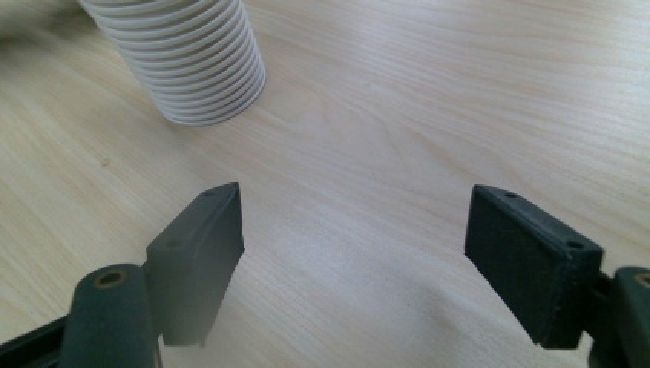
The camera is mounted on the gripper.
Query: I'd like the distance from the camera to the point at <273, 180>. Give it in cm. Round it.
Result: 17 centimetres.
Query: I'd like the distance from the camera to the point at <439, 239>. Give it in cm. Round it.
Result: 15 centimetres.
Query: I'd like the distance from the camera to the point at <304, 350>. Give it in cm. Round it.
Result: 13 centimetres.
Query: I'd like the distance from the camera to the point at <255, 341>. Give it in cm. Round it.
Result: 13 centimetres.
